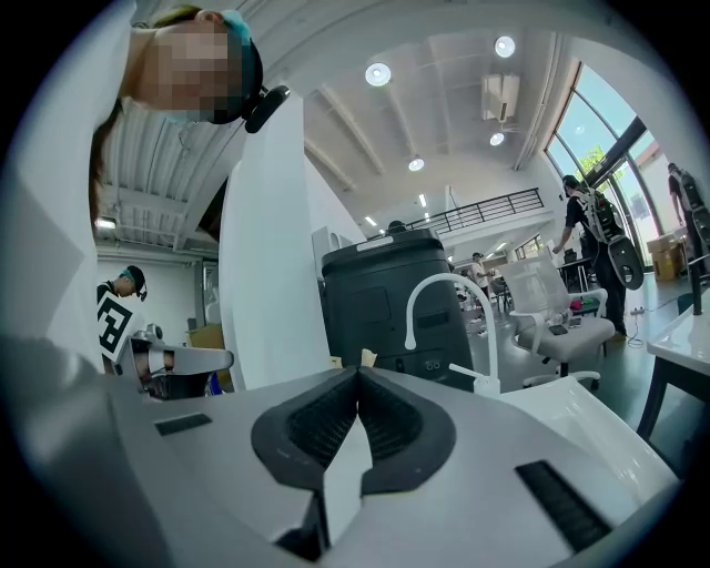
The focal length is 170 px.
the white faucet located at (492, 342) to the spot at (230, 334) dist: 1.45 m
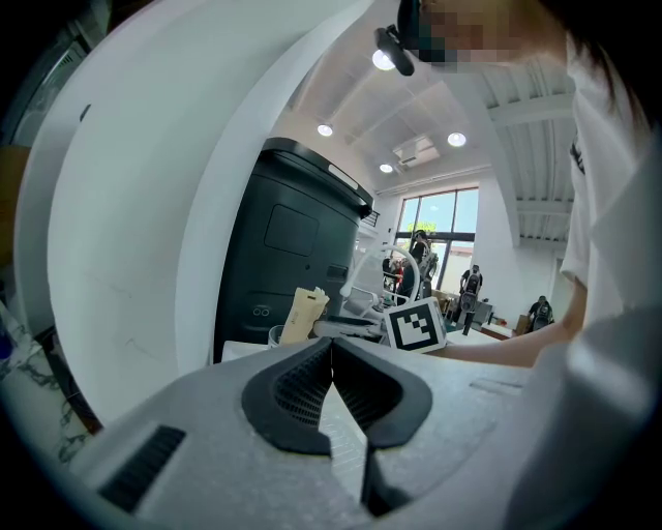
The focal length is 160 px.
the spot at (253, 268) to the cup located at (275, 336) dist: 0.20 m
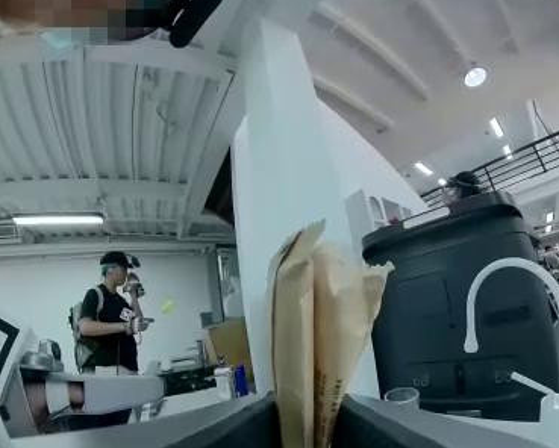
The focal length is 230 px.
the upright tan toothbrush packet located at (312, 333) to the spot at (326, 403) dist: 0.03 m
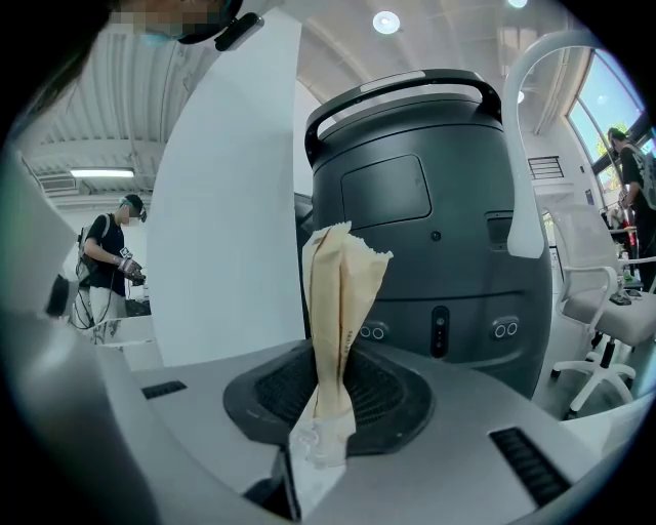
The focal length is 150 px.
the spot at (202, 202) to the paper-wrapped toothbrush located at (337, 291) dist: 0.24 m
